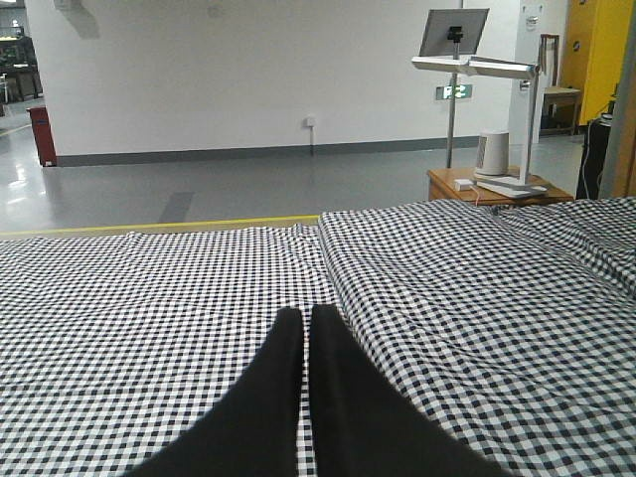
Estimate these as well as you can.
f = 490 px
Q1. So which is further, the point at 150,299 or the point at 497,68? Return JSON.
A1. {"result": "point at 497,68"}

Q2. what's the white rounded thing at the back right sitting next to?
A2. a pale upright post

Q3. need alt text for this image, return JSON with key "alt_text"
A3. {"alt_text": "Checked black and white cloth spread over a wide surface in an indoor room, with a dark gripper in the foreground and a white wall behind."}

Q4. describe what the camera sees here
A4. A large surface covered in black and white checked cloth fills most of the view, with a dark gripper shape at the bottom, and a grey floor, a white wall and some equipment on posts behind it.

